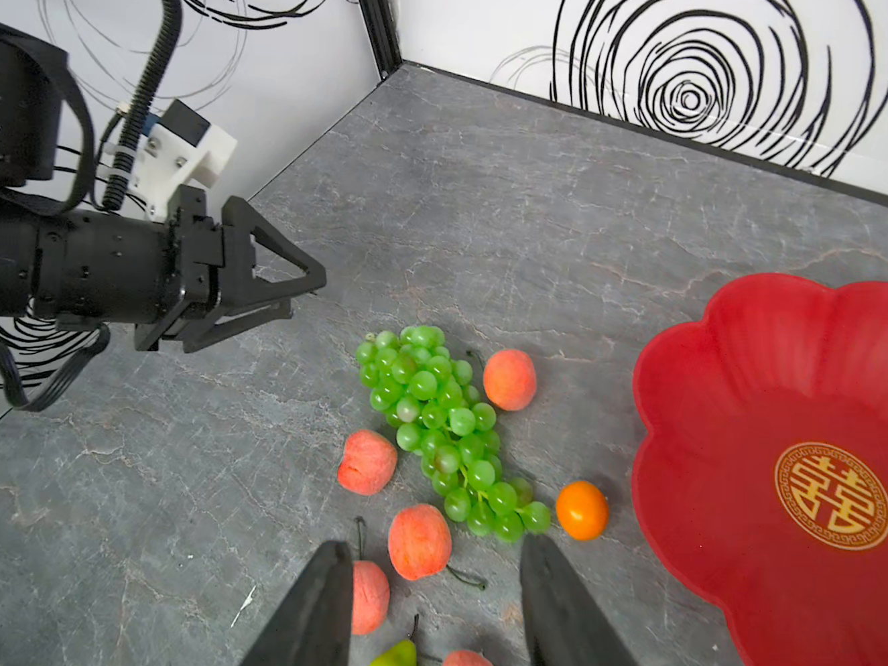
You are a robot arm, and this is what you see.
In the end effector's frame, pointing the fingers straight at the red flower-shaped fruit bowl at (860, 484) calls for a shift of 10.7 inches to the right and 5.4 inches down.
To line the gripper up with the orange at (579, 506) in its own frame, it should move 3.7 inches to the right and 5.8 inches down.
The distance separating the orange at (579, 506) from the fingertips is 8.7 inches.
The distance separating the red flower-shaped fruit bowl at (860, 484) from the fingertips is 13.2 inches.
